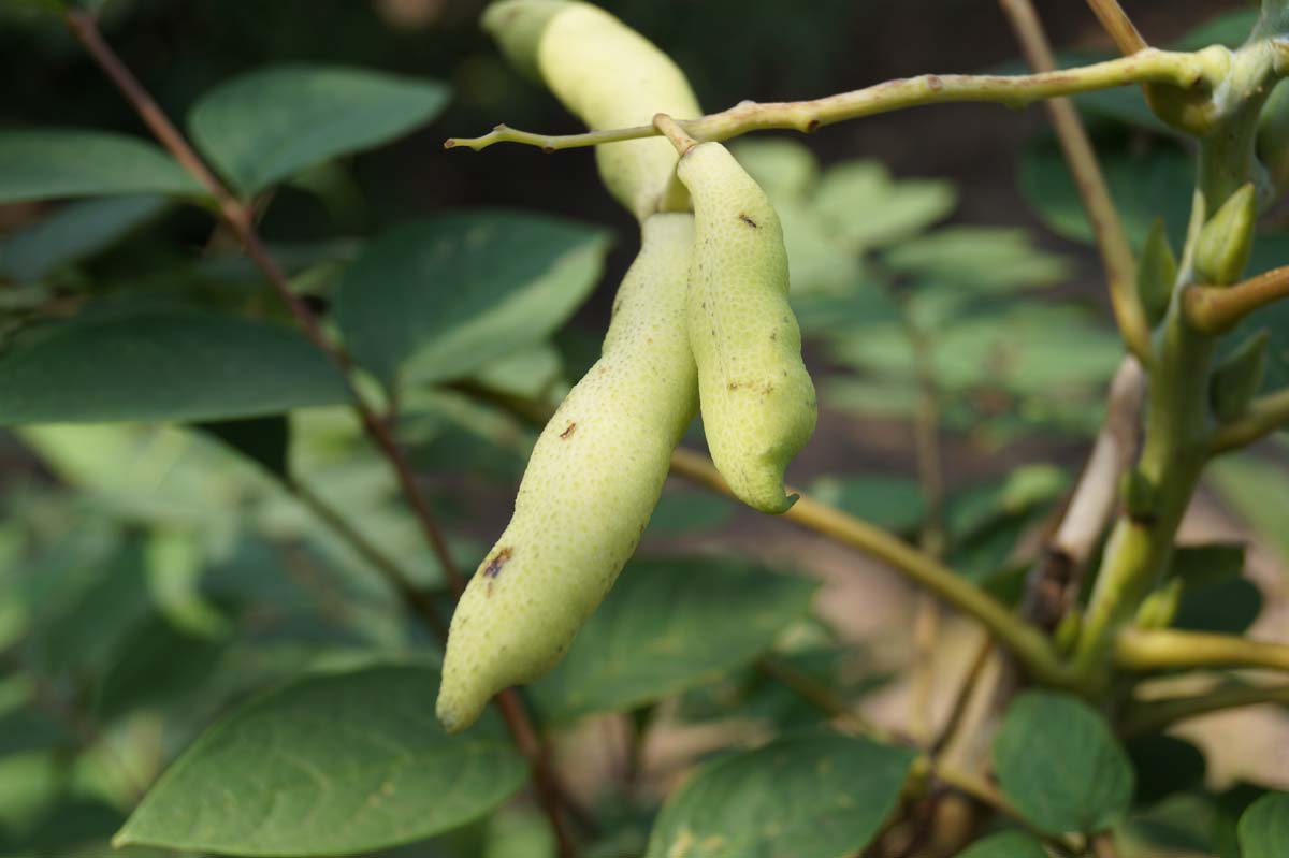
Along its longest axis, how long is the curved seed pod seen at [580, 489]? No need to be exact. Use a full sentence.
The estimate for the length of the curved seed pod seen at [580, 489] is 7 cm.

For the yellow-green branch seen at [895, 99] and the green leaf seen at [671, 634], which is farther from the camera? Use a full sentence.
Comparing how far the yellow-green branch seen at [895, 99] and the green leaf seen at [671, 634] are from the camera, the farther is the green leaf.

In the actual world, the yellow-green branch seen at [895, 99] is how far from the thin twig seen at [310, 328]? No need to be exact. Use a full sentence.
Measured point to point, the yellow-green branch seen at [895, 99] and the thin twig seen at [310, 328] are 15 cm apart.

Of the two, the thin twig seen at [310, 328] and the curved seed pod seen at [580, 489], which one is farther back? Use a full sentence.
Of the thin twig seen at [310, 328] and the curved seed pod seen at [580, 489], the more distant from the viewpoint is the thin twig.

